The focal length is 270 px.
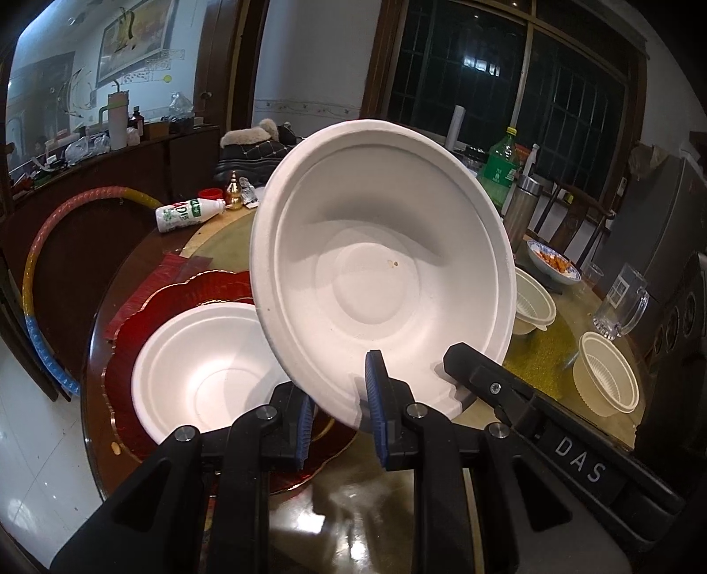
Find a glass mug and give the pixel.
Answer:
(618,305)

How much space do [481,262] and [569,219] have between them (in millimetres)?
1528

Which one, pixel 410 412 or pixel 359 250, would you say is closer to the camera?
pixel 410 412

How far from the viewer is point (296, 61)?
4.430 feet

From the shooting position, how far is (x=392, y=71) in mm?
1324

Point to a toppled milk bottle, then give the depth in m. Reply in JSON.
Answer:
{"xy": [185, 213], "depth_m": 0.441}

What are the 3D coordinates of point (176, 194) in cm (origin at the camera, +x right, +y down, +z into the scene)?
(-84.2, -49.0, 115.6)

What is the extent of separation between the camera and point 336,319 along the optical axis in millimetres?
149

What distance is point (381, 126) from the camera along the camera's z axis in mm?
120

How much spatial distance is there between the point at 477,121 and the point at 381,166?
1.793m

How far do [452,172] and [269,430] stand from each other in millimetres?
159

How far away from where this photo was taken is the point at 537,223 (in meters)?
1.312

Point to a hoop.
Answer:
[39,264]

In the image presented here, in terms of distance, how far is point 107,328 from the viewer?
0.796 feet

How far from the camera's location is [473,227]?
15.6 centimetres

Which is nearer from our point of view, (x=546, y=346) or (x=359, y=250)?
(x=359, y=250)

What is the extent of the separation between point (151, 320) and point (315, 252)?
166mm

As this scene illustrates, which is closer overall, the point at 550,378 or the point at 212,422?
the point at 212,422

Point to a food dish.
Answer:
(553, 264)

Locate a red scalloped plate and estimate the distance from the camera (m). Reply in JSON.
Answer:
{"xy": [146, 311], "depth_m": 0.194}

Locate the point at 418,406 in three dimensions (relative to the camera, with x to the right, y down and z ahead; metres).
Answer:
(0.025, 0.038, 0.080)

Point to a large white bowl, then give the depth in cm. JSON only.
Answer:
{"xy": [380, 274], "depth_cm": 16.3}

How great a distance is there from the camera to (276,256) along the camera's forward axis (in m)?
0.105
